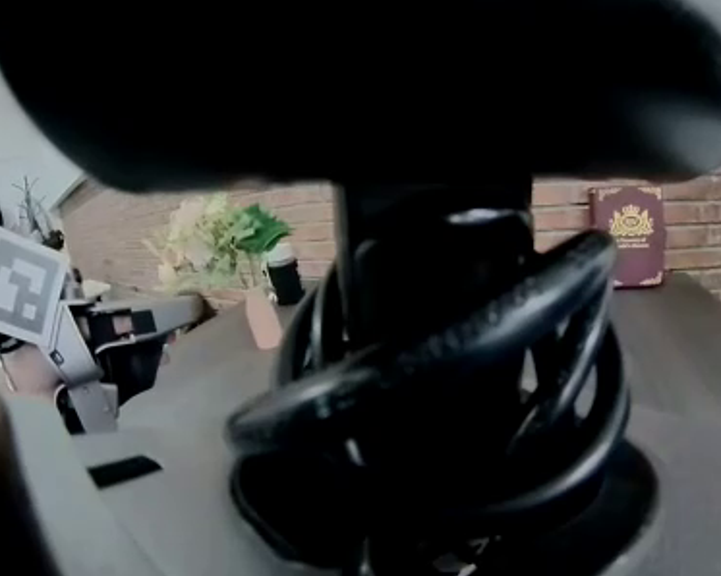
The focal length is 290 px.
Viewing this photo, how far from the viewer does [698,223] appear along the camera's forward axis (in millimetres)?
367

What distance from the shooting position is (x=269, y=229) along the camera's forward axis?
563 mm

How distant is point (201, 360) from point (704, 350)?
90.6 centimetres

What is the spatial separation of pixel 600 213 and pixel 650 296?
21.0cm

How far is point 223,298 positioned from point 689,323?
1.53m

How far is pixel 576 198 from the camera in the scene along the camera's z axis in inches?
19.94

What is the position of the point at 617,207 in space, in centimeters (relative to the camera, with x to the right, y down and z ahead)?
(52.2, -15.0, 43.0)

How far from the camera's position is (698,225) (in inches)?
14.52

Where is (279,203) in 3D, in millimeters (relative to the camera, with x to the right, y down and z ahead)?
(-273, -265, 950)

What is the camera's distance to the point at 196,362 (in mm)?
614

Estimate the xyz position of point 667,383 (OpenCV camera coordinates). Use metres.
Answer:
(0.383, 0.152, 0.247)

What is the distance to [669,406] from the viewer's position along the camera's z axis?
0.725 feet

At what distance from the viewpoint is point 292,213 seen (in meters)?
0.94

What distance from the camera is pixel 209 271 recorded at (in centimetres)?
51.5

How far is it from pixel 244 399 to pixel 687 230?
970mm

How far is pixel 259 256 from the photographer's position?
1.921ft
